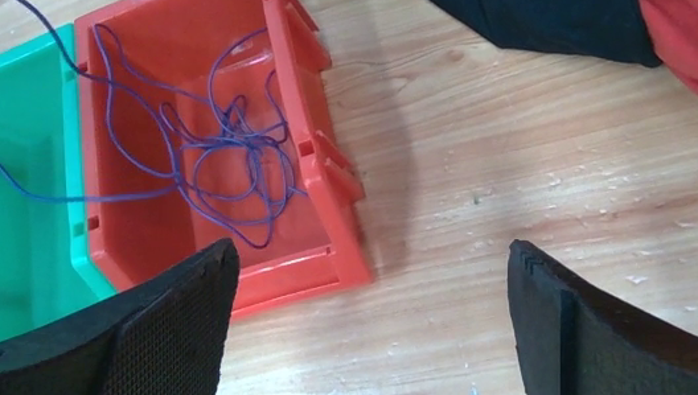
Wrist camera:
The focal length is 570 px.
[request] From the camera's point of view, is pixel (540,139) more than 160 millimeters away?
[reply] Yes
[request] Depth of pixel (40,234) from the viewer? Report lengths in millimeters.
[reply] 395 millimeters
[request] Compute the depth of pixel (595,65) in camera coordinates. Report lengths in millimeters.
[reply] 300 millimeters
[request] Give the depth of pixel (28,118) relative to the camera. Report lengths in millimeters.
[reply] 387 millimeters
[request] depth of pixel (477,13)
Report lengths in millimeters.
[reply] 316 millimeters
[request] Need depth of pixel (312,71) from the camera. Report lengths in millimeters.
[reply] 326 millimeters
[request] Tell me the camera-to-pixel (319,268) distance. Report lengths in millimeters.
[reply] 283 millimeters
